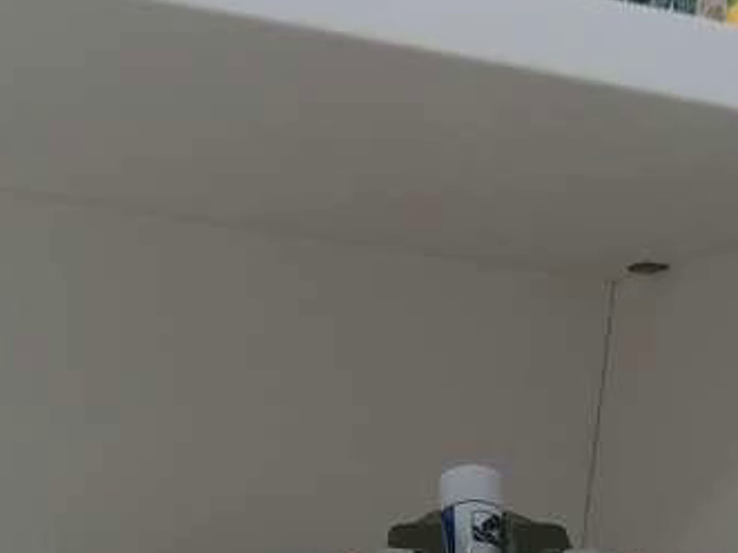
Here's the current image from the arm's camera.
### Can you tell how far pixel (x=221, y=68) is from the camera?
approximately 19.6 centimeters

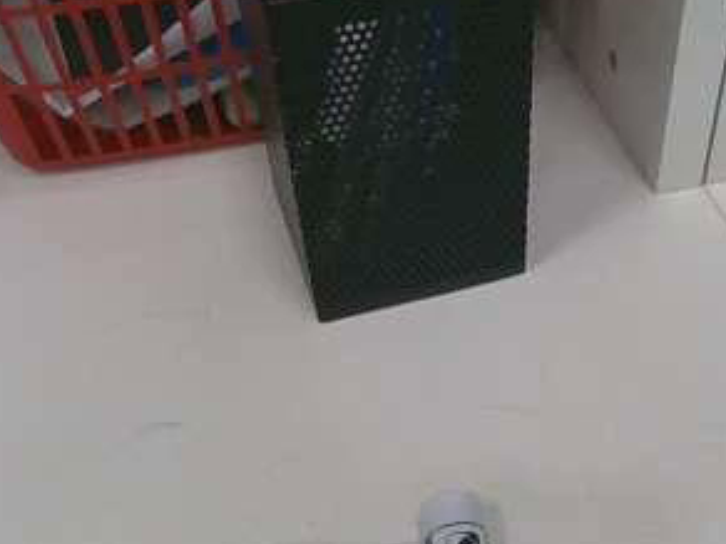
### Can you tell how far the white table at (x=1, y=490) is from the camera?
approximately 28.2 centimeters

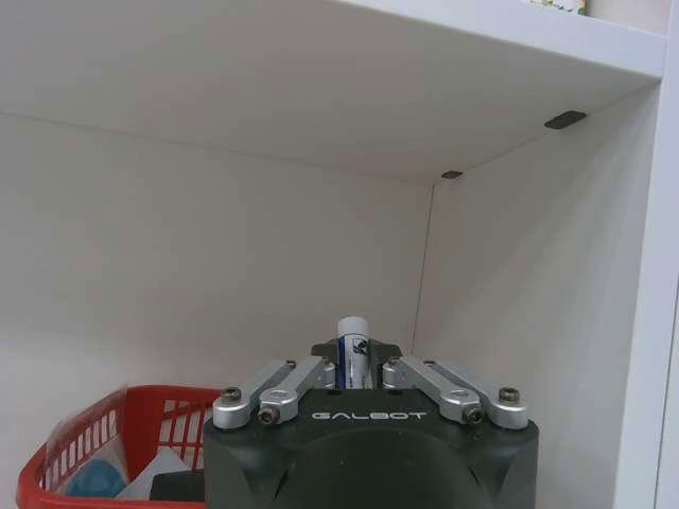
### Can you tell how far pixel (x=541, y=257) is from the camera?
approximately 22.4 centimeters

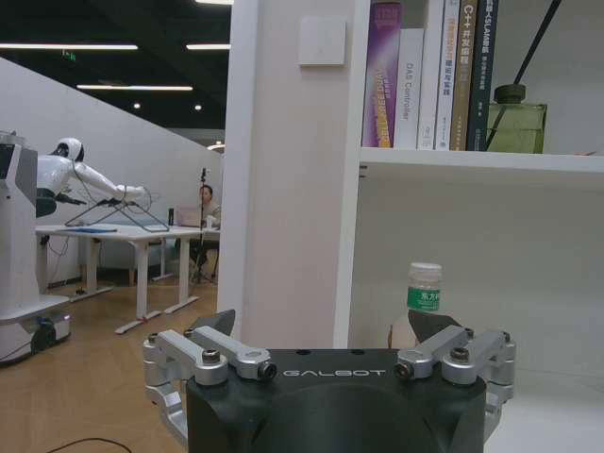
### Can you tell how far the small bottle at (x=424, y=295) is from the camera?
approximately 46.6 centimeters

